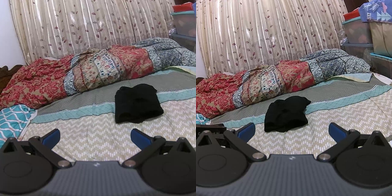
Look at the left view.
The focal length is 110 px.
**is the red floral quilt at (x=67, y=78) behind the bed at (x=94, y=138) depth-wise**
yes

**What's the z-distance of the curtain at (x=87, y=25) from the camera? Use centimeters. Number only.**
107.6

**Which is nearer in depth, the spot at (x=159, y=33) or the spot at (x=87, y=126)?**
spot at (x=87, y=126)

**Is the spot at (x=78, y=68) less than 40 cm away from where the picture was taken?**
no

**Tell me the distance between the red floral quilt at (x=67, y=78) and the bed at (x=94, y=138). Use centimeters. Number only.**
52.4

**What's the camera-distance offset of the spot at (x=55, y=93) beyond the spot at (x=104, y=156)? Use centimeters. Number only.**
41.4

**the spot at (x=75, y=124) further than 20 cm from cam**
yes

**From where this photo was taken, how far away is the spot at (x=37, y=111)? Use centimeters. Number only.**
75.0

